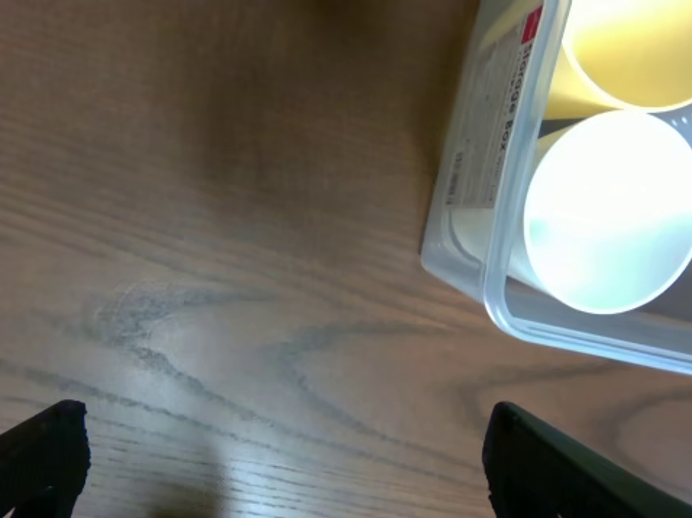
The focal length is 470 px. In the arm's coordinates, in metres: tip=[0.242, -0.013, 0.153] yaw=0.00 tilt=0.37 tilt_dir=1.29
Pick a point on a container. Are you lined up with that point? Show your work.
Container: pixel (676, 334)
Going straight down, the gripper lands at: (246, 296)
Gap right in the image ~ 0.266 m
Gap up in the image ~ -0.027 m
Image right, in the arm's axes = (cos(yaw), sin(yaw)) = (cos(0.00), sin(0.00)) = (1.000, 0.000)
Image up, in the arm's axes = (-sin(yaw), cos(yaw)) = (0.000, 1.000)
Move = gap right * image right + gap up * image up = 0.266 * (1.000, 0.000) + (-0.027) * (0.000, 1.000) = (0.266, -0.027) m
New position = tip + move = (0.242, -0.013) + (0.266, -0.027) = (0.508, -0.040) m
Length of the move = sqrt(0.266**2 + (-0.027)**2) = 0.267 m
Lined up (within 0.02 m)? 0.267 >= 0.02, so no
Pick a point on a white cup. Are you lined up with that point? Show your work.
White cup: pixel (615, 201)
Going straight down, the gripper lands at: (246, 296)
Gap right in the image ~ 0.143 m
Gap up in the image ~ 0.051 m
Image right, in the arm's axes = (cos(yaw), sin(yaw)) = (cos(0.00), sin(0.00)) = (1.000, 0.000)
Image up, in the arm's axes = (-sin(yaw), cos(yaw)) = (0.000, 1.000)
Move = gap right * image right + gap up * image up = 0.143 * (1.000, 0.000) + 0.051 * (0.000, 1.000) = (0.143, 0.051) m
New position = tip + move = (0.242, -0.013) + (0.143, 0.051) = (0.385, 0.038) m
Length of the move = sqrt(0.143**2 + 0.051**2) = 0.152 m
Lined up (within 0.02 m)? 0.152 >= 0.02, so no
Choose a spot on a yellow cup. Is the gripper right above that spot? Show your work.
Yellow cup: pixel (650, 49)
Going straight down, the gripper lands at: (246, 296)
Gap right in the image ~ 0.164 m
Gap up in the image ~ 0.114 m
Image right, in the arm's axes = (cos(yaw), sin(yaw)) = (cos(0.00), sin(0.00)) = (1.000, 0.000)
Image up, in the arm's axes = (-sin(yaw), cos(yaw)) = (0.000, 1.000)
Move = gap right * image right + gap up * image up = 0.164 * (1.000, 0.000) + 0.114 * (0.000, 1.000) = (0.164, 0.114) m
New position = tip + move = (0.242, -0.013) + (0.164, 0.114) = (0.406, 0.101) m
Length of the move = sqrt(0.164**2 + 0.114**2) = 0.200 m
Lined up (within 0.02 m)? 0.200 >= 0.02, so no
